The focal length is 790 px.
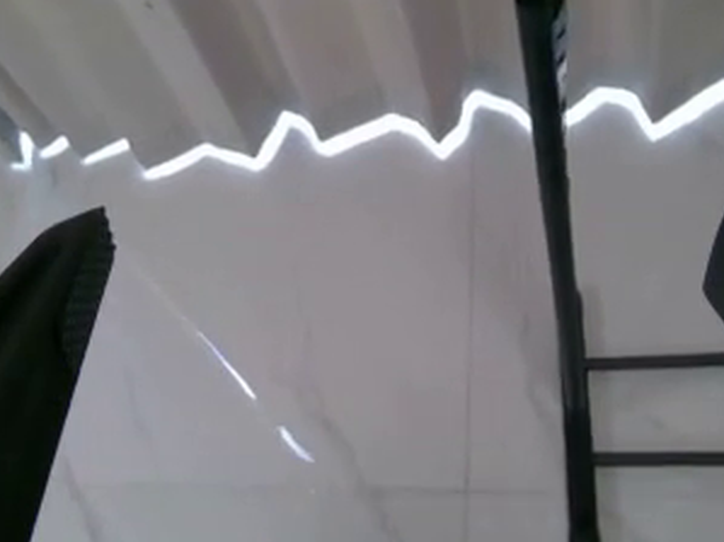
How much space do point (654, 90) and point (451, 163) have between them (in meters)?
0.348

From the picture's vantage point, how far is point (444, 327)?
3.951ft

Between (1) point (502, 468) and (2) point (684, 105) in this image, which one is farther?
(2) point (684, 105)

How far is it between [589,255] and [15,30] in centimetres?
102.8

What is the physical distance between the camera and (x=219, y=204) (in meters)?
1.434

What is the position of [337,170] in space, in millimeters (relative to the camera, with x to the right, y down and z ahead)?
(-44, -178, 1401)

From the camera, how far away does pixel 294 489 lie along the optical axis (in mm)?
1134

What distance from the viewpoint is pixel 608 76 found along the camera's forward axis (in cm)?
130.8

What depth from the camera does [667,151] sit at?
127.3cm

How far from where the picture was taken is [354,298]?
4.150 ft

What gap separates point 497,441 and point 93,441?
2.083ft

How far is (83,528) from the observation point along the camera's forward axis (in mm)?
1177

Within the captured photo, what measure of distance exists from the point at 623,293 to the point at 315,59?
63.2cm

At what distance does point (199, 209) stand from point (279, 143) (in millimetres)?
191

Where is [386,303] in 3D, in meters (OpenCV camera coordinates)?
(0.037, 0.052, 1.246)

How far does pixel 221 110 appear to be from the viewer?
141.1 cm

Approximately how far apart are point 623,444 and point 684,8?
650 mm

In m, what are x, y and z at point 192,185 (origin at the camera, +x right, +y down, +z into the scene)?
(-0.319, -0.160, 1.473)

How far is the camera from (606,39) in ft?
4.133

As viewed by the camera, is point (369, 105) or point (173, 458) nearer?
point (173, 458)
